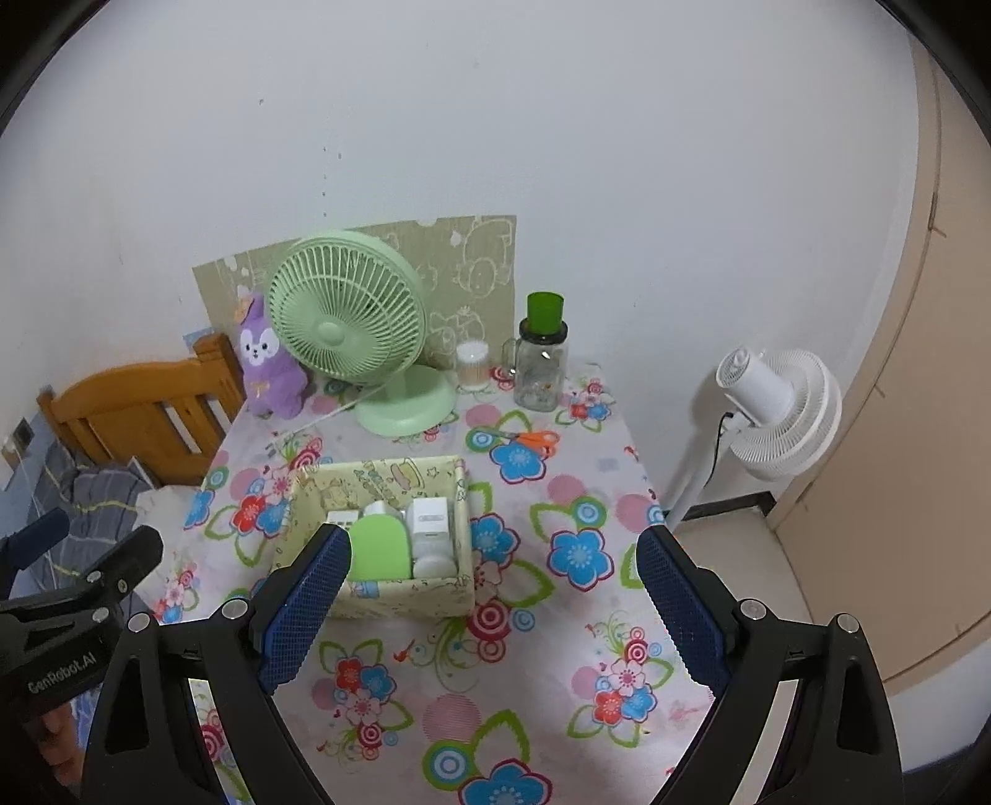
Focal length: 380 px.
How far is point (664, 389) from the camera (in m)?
0.80
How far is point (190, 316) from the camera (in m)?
0.56
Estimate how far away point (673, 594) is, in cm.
8.5
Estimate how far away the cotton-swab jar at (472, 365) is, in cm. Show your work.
Physical size: about 8.4 cm
Edges: (472, 340), (472, 389)
Size in pixels = 389 - 340 = 49 px
Depth = focal length * physical size / size in pixels = 380 * 8.4 / 49 = 65.1 cm
